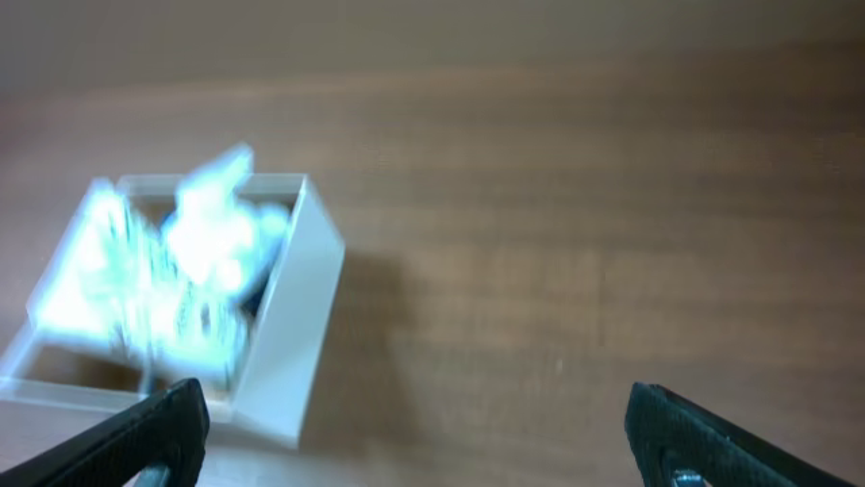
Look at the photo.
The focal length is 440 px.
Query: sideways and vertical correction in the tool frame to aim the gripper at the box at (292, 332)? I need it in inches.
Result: left by 4.2 and down by 5.2
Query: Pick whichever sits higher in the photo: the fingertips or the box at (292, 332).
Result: the box at (292, 332)
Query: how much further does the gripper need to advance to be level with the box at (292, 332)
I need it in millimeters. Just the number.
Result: 206
